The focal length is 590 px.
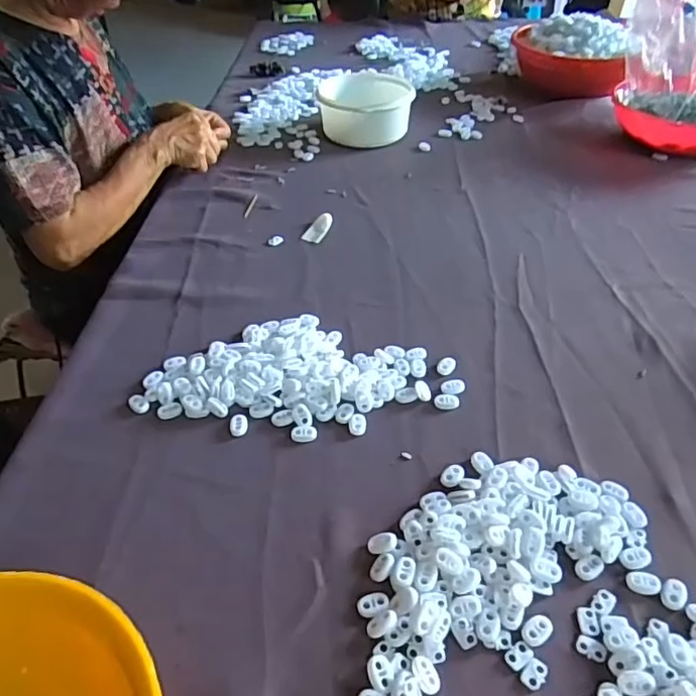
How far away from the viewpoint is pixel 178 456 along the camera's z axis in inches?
20.36

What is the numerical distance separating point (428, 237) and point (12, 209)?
21.47 inches

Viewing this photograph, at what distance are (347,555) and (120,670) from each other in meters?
0.168

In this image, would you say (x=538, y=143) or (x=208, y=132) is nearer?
(x=208, y=132)

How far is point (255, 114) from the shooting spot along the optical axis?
1134mm

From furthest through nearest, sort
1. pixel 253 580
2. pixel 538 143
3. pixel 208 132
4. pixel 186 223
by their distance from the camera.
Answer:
1. pixel 538 143
2. pixel 208 132
3. pixel 186 223
4. pixel 253 580

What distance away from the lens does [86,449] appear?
0.519 meters

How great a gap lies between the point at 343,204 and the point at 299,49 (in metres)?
0.843

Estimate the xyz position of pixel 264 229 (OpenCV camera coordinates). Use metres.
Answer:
(-0.115, -0.164, 0.810)

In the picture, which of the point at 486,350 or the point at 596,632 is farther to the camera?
the point at 486,350

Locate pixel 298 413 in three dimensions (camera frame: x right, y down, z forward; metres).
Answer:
(-0.046, 0.060, 0.544)

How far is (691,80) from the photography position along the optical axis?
1028 millimetres

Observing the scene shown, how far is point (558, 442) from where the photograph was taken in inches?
20.73

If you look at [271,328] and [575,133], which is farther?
[575,133]

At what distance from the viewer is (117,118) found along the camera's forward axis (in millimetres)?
869

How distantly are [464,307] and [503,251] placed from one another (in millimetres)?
138

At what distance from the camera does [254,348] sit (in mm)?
602

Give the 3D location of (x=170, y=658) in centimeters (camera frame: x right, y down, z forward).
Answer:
(-11.6, 20.3, 38.5)

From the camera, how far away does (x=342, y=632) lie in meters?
0.399

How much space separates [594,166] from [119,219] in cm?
74.5

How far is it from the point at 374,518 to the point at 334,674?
0.392 feet

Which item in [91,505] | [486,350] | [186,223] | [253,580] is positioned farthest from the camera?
[186,223]

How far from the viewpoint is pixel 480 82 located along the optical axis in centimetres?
128.2
